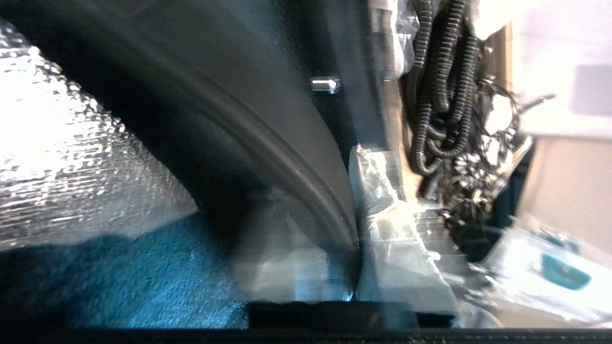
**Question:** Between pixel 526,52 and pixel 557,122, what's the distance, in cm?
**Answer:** approx. 26.1 centimetres

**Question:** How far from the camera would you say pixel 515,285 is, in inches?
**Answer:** approx. 23.6 inches

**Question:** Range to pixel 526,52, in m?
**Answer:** approx. 0.732 metres

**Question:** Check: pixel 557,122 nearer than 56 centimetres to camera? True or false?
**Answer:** false

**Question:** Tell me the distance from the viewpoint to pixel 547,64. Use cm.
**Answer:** approx. 73.4 centimetres

